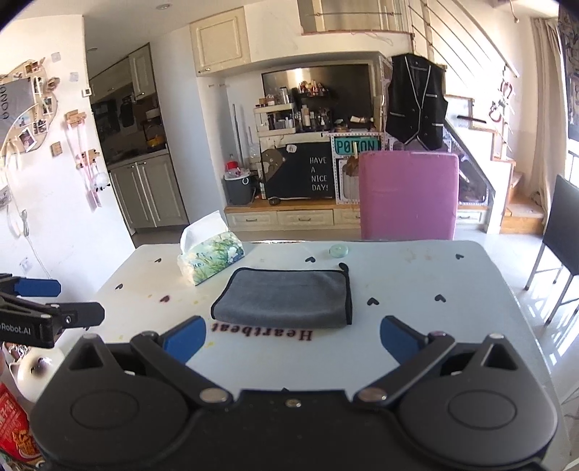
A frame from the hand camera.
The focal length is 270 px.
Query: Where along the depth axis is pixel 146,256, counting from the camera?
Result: approximately 86.7cm
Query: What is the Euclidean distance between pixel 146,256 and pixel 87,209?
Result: approximately 58.4cm
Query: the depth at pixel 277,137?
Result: approximately 208.8cm
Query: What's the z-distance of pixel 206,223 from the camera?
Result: approximately 73.1cm
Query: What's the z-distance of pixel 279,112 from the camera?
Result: approximately 203.0cm
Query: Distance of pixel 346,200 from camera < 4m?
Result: yep
